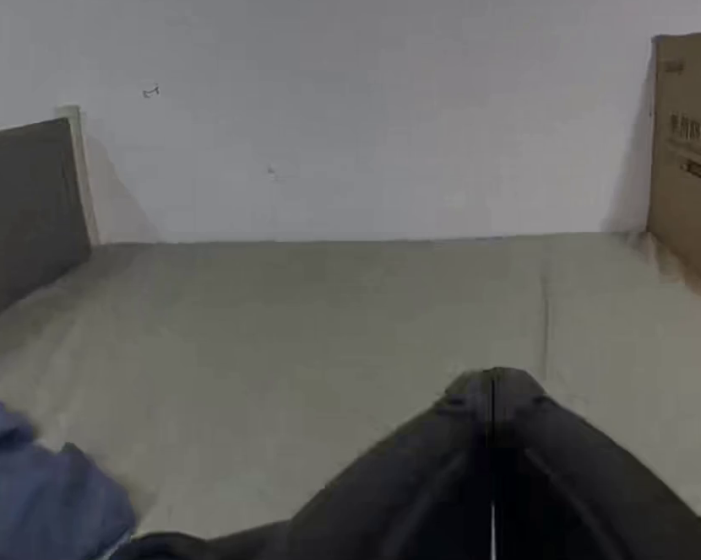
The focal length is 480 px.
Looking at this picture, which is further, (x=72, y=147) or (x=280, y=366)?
(x=72, y=147)

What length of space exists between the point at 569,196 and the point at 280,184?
2.306 ft

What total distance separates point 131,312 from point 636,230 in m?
1.145

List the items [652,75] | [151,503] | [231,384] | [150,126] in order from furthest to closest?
1. [150,126]
2. [652,75]
3. [231,384]
4. [151,503]

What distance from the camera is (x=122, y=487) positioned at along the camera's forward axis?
0.498 metres

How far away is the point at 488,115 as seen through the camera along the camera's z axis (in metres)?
1.003

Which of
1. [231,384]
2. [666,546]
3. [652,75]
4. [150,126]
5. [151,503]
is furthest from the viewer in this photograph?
[150,126]

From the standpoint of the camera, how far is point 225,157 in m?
1.158

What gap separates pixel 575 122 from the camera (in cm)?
97.1

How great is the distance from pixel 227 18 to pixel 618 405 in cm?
110.8

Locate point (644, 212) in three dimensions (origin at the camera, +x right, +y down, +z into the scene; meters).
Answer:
(0.726, -0.150, 1.028)

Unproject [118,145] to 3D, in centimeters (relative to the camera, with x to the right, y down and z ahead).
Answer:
(-64.5, -32.2, 120.1)

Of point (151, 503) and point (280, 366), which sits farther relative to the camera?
point (280, 366)

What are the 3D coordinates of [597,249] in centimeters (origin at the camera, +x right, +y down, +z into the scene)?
(53.9, -5.5, 95.9)

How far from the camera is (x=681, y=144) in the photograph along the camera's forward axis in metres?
0.808

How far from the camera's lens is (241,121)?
1.112m

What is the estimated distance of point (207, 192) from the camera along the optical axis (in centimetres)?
120.6

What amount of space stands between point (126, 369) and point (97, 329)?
0.171 meters

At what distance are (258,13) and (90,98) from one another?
54.5 cm

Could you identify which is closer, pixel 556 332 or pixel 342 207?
pixel 556 332

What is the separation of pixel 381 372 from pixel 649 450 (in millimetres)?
361

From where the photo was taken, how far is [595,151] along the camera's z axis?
990 millimetres

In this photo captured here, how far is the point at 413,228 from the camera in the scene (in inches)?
45.16
